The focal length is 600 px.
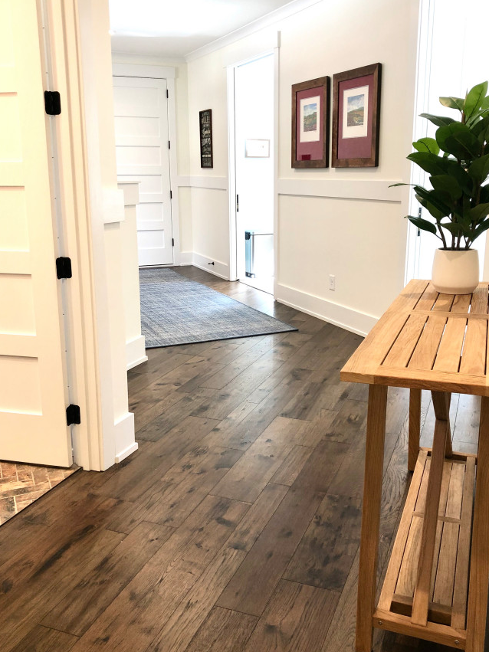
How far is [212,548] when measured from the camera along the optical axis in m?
1.97

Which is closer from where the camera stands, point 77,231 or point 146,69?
point 77,231

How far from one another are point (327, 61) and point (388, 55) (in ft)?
2.38

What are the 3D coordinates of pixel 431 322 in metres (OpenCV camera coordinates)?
(0.52, -0.01, 1.67)

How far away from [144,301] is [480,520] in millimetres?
4549

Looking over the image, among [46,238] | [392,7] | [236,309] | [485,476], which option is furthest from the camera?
[236,309]

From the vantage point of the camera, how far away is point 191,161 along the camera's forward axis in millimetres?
7427

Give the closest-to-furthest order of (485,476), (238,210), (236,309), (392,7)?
1. (485,476)
2. (392,7)
3. (236,309)
4. (238,210)

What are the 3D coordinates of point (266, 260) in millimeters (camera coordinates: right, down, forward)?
(263, -785, 7226)

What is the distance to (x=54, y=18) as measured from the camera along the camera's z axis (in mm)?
2077

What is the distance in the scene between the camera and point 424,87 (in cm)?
356

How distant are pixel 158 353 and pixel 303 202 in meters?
1.84

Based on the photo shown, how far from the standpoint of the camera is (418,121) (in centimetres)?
363

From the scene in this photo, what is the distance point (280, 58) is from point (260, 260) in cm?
260

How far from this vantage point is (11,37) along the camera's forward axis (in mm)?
2120

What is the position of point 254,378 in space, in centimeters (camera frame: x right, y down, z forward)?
(6, 31, 356)

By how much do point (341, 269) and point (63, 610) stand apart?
3345 millimetres

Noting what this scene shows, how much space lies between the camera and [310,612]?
169cm

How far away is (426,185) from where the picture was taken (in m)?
3.63

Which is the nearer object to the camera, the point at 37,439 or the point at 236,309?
the point at 37,439

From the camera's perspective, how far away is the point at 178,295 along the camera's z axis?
5.88m

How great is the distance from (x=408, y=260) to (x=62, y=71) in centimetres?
245

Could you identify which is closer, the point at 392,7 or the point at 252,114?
the point at 392,7
